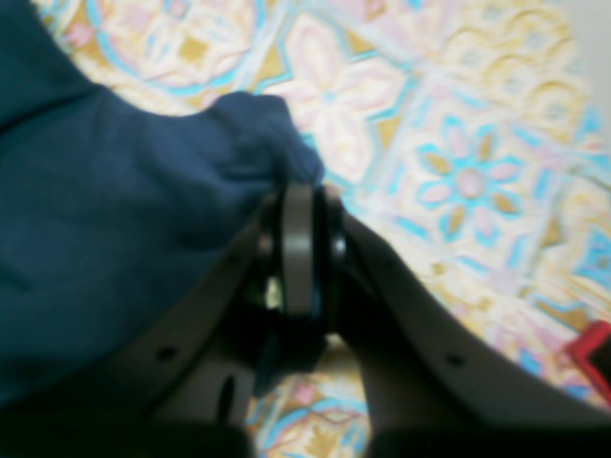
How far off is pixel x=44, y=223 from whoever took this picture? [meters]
0.153 meters
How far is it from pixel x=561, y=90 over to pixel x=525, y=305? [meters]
0.123 meters
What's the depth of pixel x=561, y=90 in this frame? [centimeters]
19.5 centimeters
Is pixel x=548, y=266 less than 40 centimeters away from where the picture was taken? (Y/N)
Y
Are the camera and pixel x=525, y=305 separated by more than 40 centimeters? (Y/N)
N
